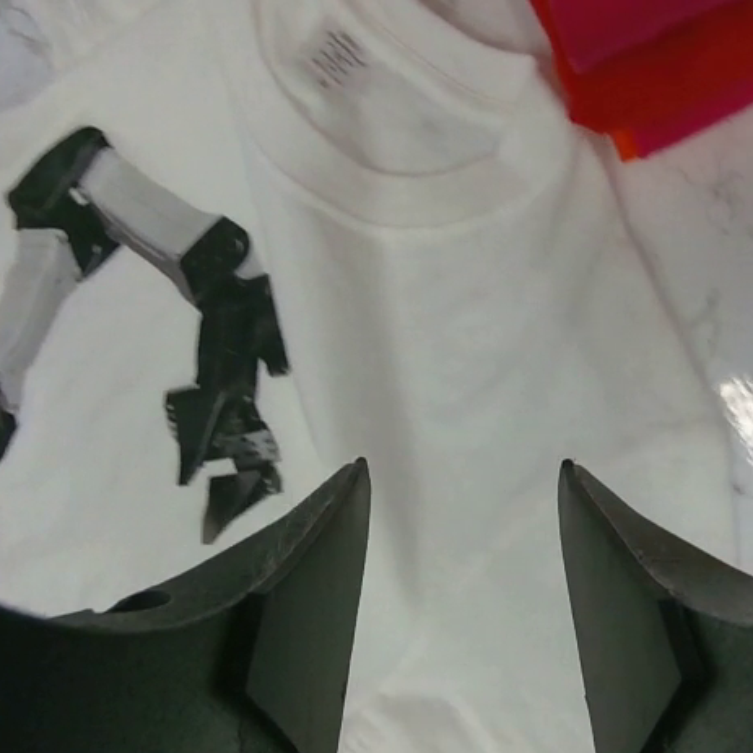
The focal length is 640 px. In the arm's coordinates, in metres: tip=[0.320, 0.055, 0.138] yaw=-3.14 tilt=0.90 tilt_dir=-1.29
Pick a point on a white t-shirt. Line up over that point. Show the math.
White t-shirt: at (482, 337)
Going straight down, the gripper lands at: (560, 438)
Error right in the picture ≈ -0.032 m
Error up in the picture ≈ 0.042 m
Picture right, in the arm's axes = (cos(yaw), sin(yaw)) = (cos(-3.14), sin(-3.14)) = (-1.000, -0.002)
Picture up, in the arm's axes = (-sin(yaw), cos(yaw)) = (0.002, -1.000)
Move = error right * picture right + error up * picture up = -0.032 * (-1.000, -0.002) + 0.042 * (0.002, -1.000) = (0.032, -0.042) m
New position = tip + move = (0.320, 0.055) + (0.032, -0.042) = (0.352, 0.013) m
Length of the move = sqrt(0.032^2 + (-0.042)^2) = 0.053 m
Lined up already (within 0.02 m)? 0.053 >= 0.02, so no
